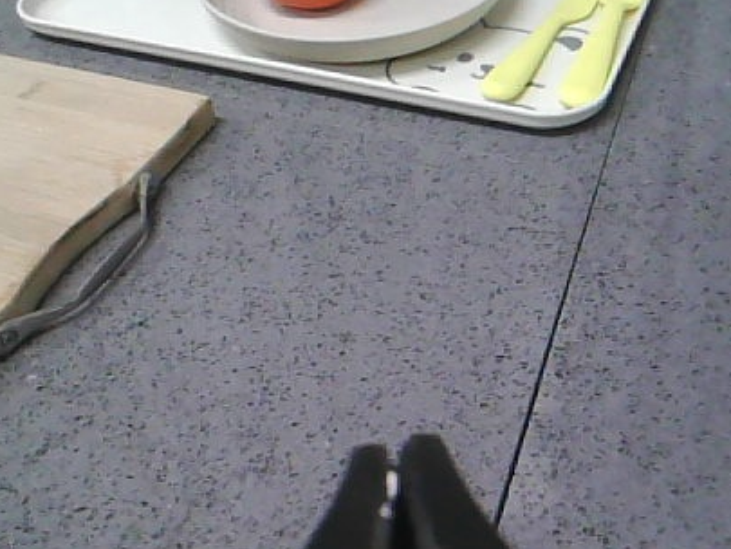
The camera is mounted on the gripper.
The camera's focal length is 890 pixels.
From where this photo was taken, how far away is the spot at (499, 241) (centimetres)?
40.1 centimetres

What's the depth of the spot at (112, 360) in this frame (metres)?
0.365 metres

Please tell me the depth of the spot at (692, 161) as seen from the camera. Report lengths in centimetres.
43.2 centimetres

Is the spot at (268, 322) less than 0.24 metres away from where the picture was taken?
no

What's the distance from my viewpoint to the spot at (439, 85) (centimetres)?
49.0 centimetres

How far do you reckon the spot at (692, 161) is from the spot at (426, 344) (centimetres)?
17.5 centimetres

